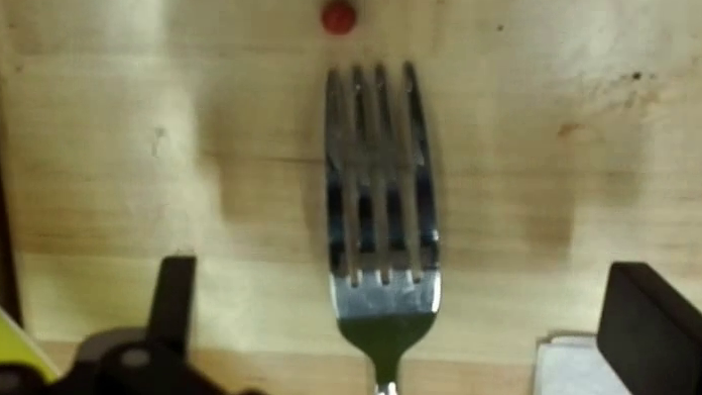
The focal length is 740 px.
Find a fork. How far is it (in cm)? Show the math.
Pixel: (385, 280)
Edge pixels: (330, 262), (438, 255)
Size in pixels = sqrt((438 - 330)^2 + (262 - 255)^2) = 108 px
Physical size ≈ 2.6 cm
Distance = focal length * physical size / size in pixels = 740 * 2.6 / 108 = 17.8 cm
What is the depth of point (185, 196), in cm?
18.9
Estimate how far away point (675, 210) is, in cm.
17.7
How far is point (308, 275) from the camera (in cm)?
19.3
